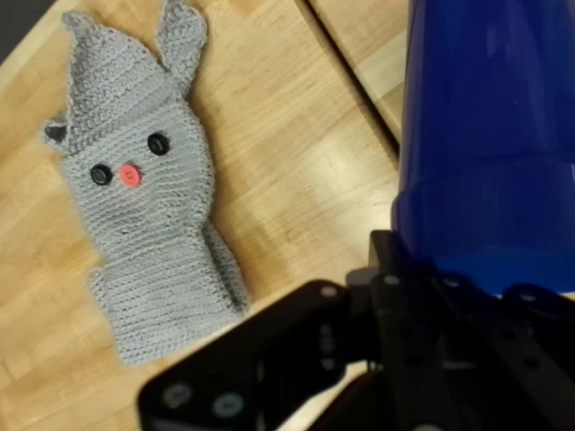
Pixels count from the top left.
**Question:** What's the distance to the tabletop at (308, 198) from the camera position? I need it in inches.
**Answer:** 13.0 inches

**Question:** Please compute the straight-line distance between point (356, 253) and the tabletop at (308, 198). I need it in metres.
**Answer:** 0.055 metres

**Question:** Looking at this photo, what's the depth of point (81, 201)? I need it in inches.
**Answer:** 15.6 inches

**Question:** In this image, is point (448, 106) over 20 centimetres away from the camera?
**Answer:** no

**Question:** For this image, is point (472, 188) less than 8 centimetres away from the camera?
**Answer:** no

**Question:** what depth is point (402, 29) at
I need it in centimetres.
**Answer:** 28.4 centimetres

